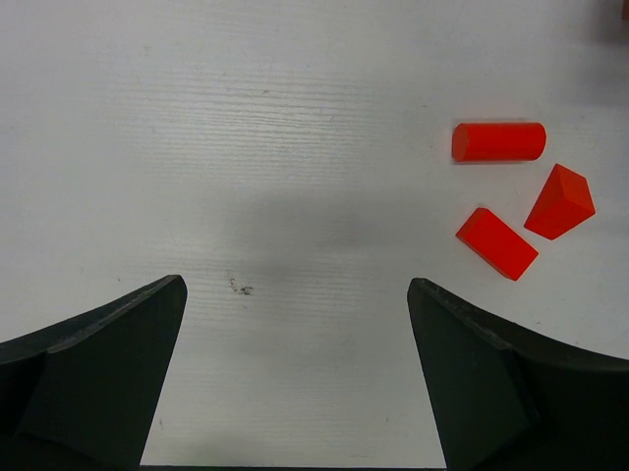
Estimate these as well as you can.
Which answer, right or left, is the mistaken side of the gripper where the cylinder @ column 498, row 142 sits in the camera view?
left
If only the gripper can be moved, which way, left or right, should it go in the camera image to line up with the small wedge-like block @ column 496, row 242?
right
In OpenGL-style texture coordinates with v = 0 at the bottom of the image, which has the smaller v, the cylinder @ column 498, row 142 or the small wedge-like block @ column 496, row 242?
the small wedge-like block
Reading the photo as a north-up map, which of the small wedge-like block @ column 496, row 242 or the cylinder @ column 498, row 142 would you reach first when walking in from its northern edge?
the cylinder
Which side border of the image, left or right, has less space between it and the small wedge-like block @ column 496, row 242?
right
